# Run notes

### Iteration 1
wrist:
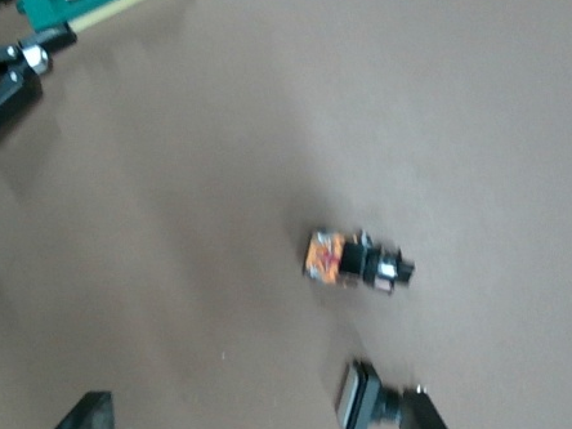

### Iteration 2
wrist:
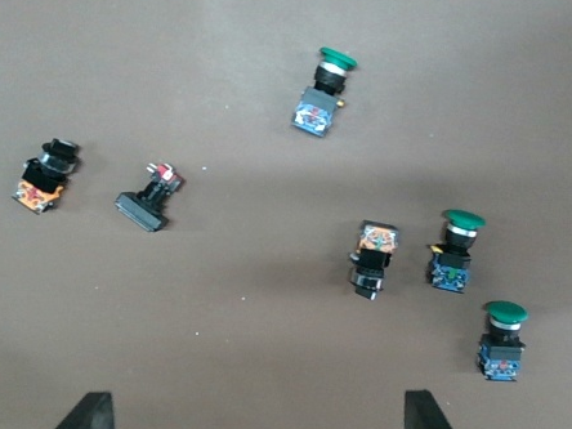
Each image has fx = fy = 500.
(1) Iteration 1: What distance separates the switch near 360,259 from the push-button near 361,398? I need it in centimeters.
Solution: About 10.1 centimeters
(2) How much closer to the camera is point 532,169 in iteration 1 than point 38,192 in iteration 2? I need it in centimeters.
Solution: 13.9 centimeters
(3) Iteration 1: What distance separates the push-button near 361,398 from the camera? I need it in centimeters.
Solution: About 35.5 centimeters
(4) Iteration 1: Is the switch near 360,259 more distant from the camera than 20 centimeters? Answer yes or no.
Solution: Yes
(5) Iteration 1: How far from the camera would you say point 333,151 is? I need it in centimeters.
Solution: About 37.8 centimeters
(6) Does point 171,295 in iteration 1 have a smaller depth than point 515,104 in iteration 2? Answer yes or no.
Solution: Yes
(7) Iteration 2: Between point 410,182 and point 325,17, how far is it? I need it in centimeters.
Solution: About 18.1 centimeters
